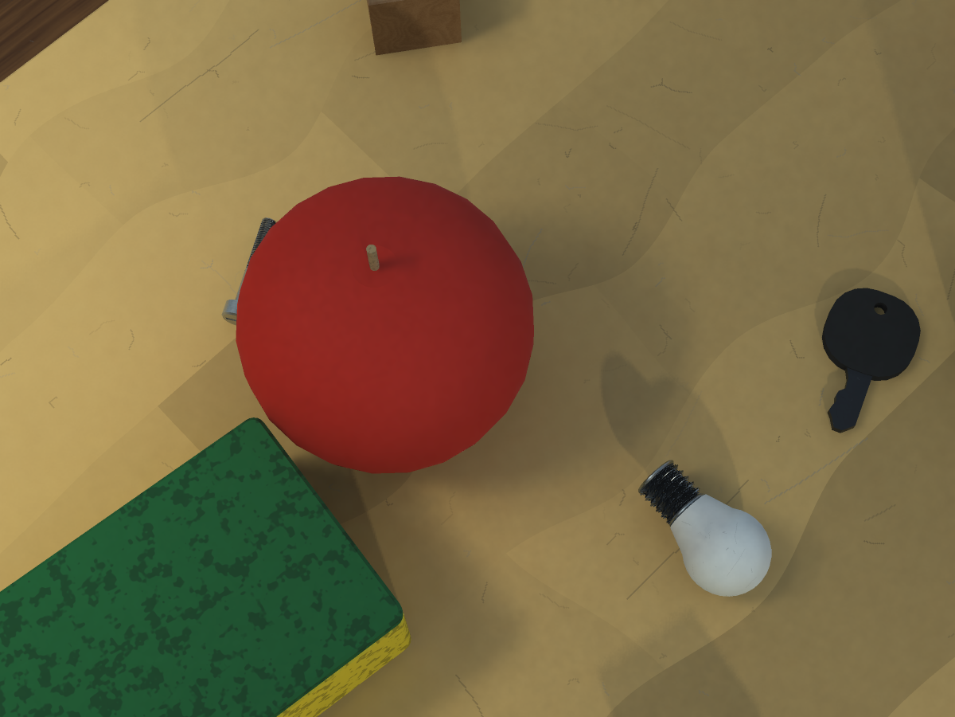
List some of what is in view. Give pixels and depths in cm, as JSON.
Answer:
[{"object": "bulb", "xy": [710, 534], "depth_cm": 39.8}]

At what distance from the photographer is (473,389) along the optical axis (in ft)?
1.240

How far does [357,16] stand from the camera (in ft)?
1.606

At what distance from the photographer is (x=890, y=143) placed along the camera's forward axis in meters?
0.468

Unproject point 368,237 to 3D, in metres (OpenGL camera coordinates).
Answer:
(-0.028, 0.031, -0.374)

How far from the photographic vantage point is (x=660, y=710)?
1.322 ft

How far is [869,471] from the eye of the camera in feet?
1.402

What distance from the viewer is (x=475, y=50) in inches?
19.04

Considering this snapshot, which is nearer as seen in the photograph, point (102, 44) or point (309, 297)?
point (309, 297)

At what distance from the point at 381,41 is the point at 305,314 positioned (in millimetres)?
141

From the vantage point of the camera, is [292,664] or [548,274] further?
[548,274]

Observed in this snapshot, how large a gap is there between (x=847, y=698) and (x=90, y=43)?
31.8 centimetres

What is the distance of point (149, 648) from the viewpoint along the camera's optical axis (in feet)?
1.218

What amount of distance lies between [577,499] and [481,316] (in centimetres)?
7.8

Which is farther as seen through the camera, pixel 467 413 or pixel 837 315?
pixel 837 315

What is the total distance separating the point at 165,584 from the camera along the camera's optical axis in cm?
37.7

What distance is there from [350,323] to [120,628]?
9.9 cm

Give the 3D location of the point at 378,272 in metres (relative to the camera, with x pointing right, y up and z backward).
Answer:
(-0.025, 0.022, -0.370)
